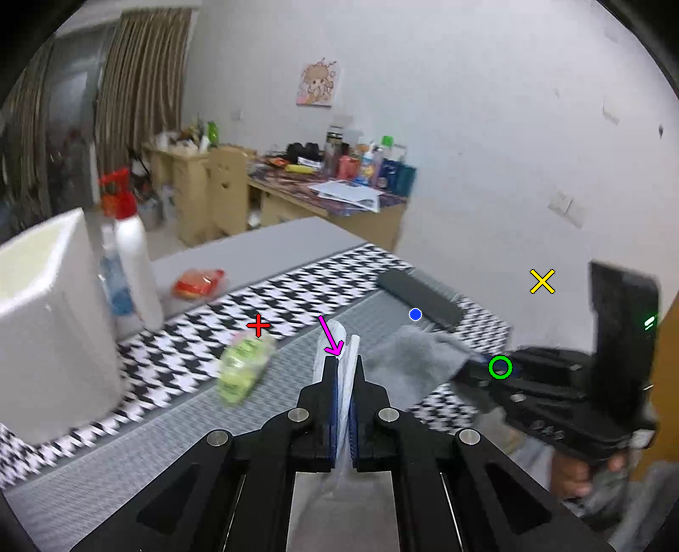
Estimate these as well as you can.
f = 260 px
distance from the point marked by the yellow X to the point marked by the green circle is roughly 1.05 metres
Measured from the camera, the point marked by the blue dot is 0.41 metres away.
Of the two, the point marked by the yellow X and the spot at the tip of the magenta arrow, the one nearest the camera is the spot at the tip of the magenta arrow.
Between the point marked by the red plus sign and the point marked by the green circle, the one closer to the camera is the point marked by the green circle.
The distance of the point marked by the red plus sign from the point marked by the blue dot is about 0.24 metres.
